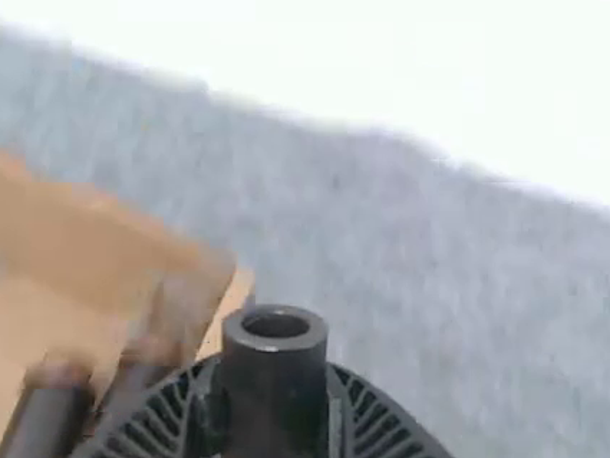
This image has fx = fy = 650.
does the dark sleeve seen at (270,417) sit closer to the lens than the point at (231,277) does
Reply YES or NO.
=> YES.
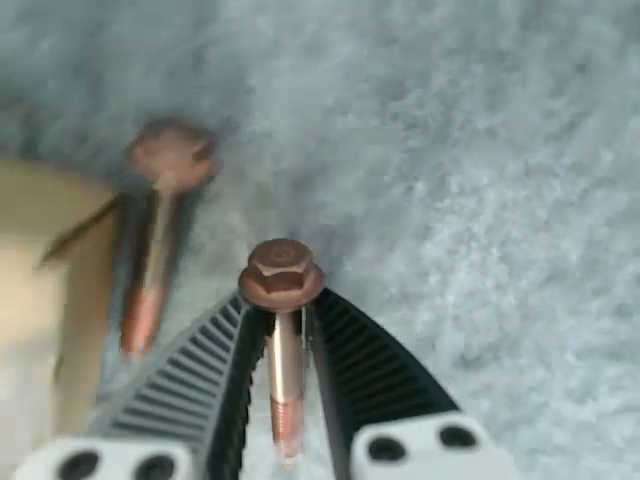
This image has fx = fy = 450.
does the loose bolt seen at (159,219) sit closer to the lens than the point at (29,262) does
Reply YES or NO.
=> NO.
